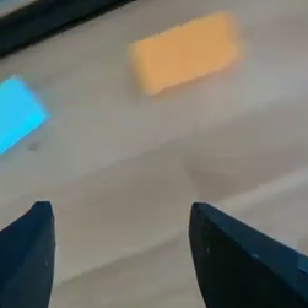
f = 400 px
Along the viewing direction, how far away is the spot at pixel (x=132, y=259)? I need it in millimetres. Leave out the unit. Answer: 270
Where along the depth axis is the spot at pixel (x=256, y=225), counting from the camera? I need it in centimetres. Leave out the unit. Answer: 27.3
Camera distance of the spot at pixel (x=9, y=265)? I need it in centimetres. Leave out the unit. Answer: 6.7
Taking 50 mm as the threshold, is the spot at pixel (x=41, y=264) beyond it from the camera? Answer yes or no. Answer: Yes.
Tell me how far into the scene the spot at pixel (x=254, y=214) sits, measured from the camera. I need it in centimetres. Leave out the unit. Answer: 27.4
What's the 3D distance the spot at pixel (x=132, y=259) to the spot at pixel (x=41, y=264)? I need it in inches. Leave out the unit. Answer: 7.4
